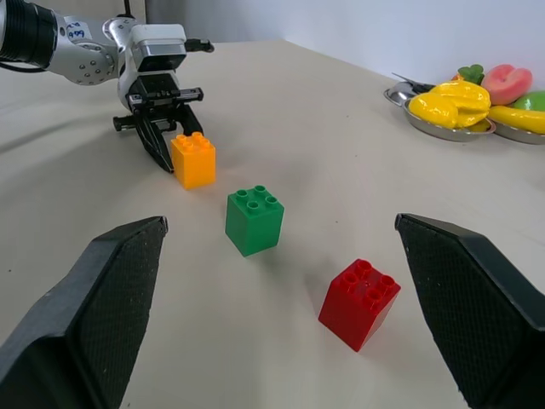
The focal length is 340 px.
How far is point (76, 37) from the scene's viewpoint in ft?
1.072

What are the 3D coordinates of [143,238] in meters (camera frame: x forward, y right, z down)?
(0.085, -0.031, 0.009)

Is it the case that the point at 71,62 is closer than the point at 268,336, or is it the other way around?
the point at 268,336

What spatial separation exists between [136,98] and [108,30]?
84 millimetres

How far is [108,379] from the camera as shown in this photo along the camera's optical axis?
6.4 cm

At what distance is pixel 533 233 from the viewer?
0.319 meters

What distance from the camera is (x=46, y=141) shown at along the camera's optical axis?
1.231 ft

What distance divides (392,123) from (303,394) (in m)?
0.456

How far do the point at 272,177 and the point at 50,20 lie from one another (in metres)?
0.260

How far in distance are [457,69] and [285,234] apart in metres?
0.572

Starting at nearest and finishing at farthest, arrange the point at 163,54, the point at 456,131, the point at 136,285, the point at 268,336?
1. the point at 136,285
2. the point at 268,336
3. the point at 163,54
4. the point at 456,131

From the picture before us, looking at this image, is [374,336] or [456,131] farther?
[456,131]

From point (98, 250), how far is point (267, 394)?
14.6cm

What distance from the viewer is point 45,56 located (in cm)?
31.9

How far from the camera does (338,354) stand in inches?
7.92

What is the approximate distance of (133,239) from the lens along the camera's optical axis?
7.8cm

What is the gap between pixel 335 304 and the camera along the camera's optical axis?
20.2cm

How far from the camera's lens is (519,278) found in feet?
0.210

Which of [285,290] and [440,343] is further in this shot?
[285,290]

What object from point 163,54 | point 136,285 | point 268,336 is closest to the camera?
point 136,285

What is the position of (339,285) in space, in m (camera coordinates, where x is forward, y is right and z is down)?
(0.194, 0.042, 0.048)

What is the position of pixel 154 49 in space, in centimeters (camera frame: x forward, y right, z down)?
(29.9, -10.1, -13.8)

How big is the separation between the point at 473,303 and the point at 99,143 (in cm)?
40.4
